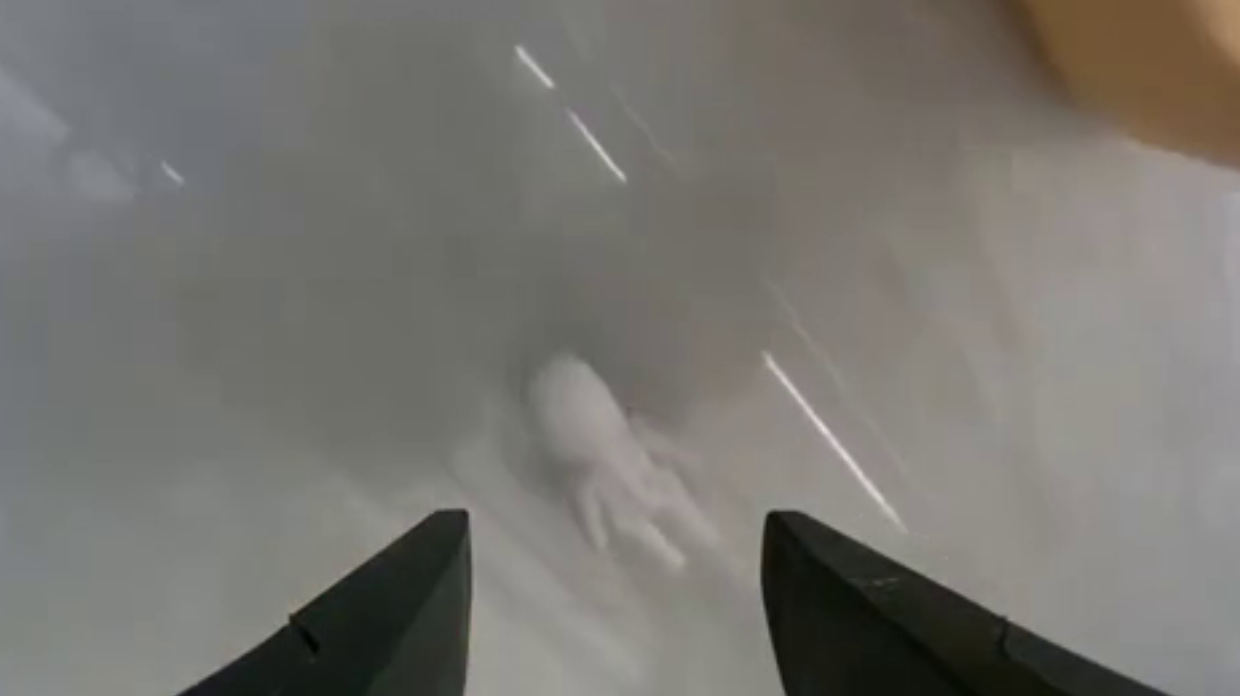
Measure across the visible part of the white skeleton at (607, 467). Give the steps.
True size ≈ 1.6 cm
Edge pixels: (571, 485), (668, 439)
Apparent size = √((668 − 571)² + (485 − 439)²) = 107 px
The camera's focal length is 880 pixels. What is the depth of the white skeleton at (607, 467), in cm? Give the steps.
Distance from the camera = focal length × true size / apparent size = 880 × 1.6 / 107 = 13.2 cm
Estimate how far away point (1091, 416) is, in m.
0.143
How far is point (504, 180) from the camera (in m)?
0.113
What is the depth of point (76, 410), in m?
0.112
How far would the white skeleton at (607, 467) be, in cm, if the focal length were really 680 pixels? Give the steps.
Distance from the camera = focal length × true size / apparent size = 680 × 1.6 / 107 = 10.2 cm
